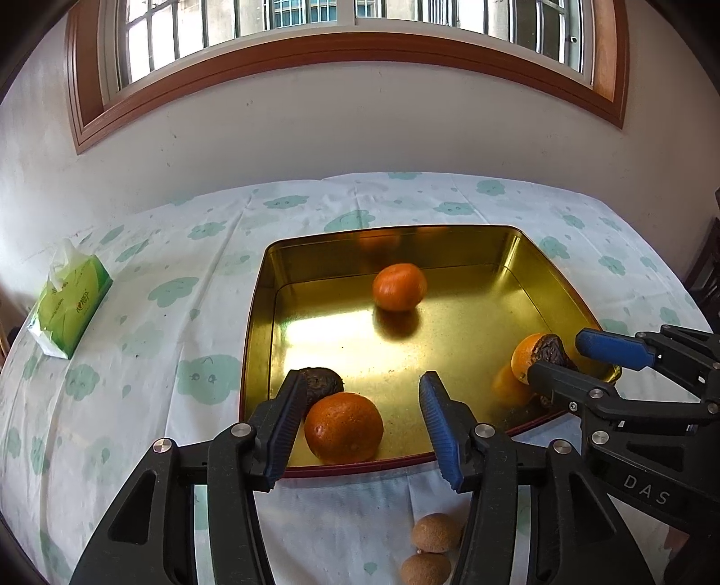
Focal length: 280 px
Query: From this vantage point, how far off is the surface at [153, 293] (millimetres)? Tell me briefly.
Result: It's 251 mm away.
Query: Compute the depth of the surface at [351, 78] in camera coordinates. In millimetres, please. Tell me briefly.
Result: About 406 mm.
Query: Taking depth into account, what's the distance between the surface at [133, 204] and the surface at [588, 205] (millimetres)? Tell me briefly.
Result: Roughly 1117 mm.
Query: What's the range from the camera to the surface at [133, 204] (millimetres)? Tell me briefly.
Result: The depth is 520 mm.
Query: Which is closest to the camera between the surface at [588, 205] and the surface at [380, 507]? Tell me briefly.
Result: the surface at [380, 507]
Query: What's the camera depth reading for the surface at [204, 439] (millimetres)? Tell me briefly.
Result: It's roughly 148 mm from the lens.
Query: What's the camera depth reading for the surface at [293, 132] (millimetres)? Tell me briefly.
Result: 476 mm or so.
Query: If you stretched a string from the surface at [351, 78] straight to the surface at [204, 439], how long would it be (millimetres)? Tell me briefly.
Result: Roughly 597 mm in a straight line.
